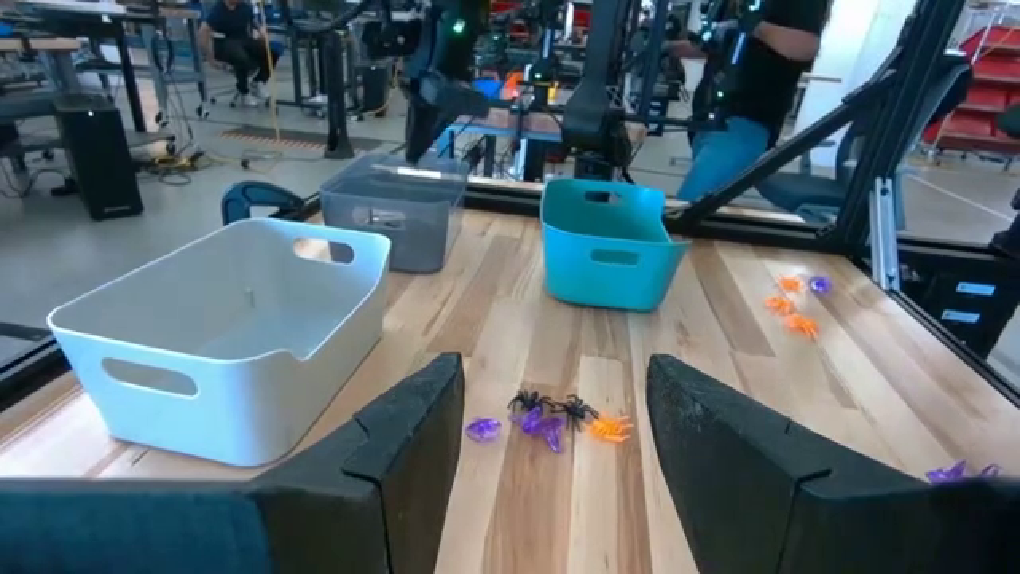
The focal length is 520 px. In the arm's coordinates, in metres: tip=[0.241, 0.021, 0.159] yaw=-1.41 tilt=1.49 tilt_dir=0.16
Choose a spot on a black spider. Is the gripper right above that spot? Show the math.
Black spider: pixel (571, 407)
Going straight down, the gripper lands: below the picture
Offset right in the picture ≈ 0.041 m
Offset up in the picture ≈ 0.214 m
Picture right, in the arm's axes = (cos(yaw), sin(yaw)) = (cos(-1.41), sin(-1.41)) = (0.160, -0.987)
Picture up, in the arm's axes = (-sin(yaw), cos(yaw)) = (0.987, 0.160)
Move = offset right × picture right + offset up × picture up = 0.041 × (0.160, -0.987) + 0.214 × (0.987, 0.160) = (0.218, -0.006) m
Target = tip + move = (0.241, 0.021) + (0.218, -0.006) = (0.459, 0.015) m
Distance to move = √(0.218² + (-0.006)²) = 0.218 m
Lined up (within 0.02 m)? 0.218 ≥ 0.02, so no
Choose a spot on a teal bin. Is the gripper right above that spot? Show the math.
Teal bin: pixel (614, 255)
Going straight down, the gripper lands: below the picture
Offset right in the picture ≈ 0.087 m
Offset up in the picture ≈ 0.362 m
Picture right, in the arm's axes = (cos(yaw), sin(yaw)) = (cos(-1.41), sin(-1.41)) = (0.160, -0.987)
Picture up, in the arm's axes = (-sin(yaw), cos(yaw)) = (0.987, 0.160)
Move = offset right × picture right + offset up × picture up = 0.087 × (0.160, -0.987) + 0.362 × (0.987, 0.160) = (0.371, -0.028) m
Target = tip + move = (0.241, 0.021) + (0.371, -0.028) = (0.612, -0.007) m
Distance to move = √(0.371² + (-0.028)²) = 0.372 m
Lined up (within 0.02 m)? 0.372 ≥ 0.02, so no
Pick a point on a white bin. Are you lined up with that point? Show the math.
White bin: pixel (217, 343)
Going straight down, the gripper lands: below the picture
Offset right in the picture ≈ -0.238 m
Offset up in the picture ≈ 0.259 m
Picture right, in the arm's axes = (cos(yaw), sin(yaw)) = (cos(-1.41), sin(-1.41)) = (0.160, -0.987)
Picture up, in the arm's axes = (-sin(yaw), cos(yaw)) = (0.987, 0.160)
Move = offset right × picture right + offset up × picture up = -0.238 × (0.160, -0.987) + 0.259 × (0.987, 0.160) = (0.218, 0.276) m
Target = tip + move = (0.241, 0.021) + (0.218, 0.276) = (0.459, 0.297) m
Distance to move = √(0.218² + 0.276²) = 0.352 m
Lined up (within 0.02 m)? 0.352 ≥ 0.02, so no
